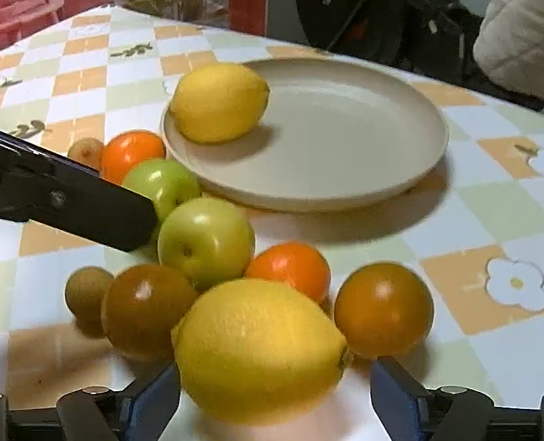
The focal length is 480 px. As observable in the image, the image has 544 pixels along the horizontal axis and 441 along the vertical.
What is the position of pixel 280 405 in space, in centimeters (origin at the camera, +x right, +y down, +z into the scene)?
(0.2, 5.2, 13.1)

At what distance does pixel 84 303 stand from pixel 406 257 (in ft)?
0.558

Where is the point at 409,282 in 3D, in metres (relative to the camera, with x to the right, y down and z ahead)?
(0.057, 0.025, 0.197)

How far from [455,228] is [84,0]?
38.16 inches

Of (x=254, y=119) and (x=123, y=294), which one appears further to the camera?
(x=254, y=119)

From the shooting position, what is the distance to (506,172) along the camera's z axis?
324 mm

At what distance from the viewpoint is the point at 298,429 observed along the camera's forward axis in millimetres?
188

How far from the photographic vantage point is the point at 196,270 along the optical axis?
220 mm

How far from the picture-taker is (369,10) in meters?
1.197

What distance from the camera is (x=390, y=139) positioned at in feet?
1.111

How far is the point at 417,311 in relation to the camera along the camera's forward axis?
19.0 centimetres

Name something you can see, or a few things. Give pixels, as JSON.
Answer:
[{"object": "plate", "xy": [363, 180]}]

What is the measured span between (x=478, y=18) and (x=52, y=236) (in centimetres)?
93.0

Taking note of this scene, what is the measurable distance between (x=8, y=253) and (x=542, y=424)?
0.287 m

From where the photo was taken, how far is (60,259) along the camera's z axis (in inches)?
10.41

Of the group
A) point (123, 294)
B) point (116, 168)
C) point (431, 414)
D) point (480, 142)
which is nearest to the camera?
point (431, 414)

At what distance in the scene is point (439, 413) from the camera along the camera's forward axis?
0.094m

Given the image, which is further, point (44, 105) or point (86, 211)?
point (44, 105)
